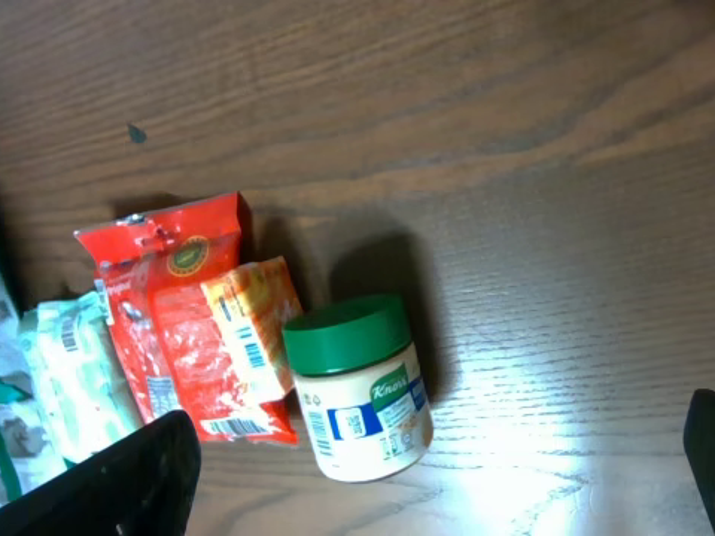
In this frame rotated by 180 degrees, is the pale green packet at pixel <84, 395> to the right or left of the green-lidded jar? Right
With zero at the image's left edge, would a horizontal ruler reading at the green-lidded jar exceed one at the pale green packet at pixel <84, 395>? Yes
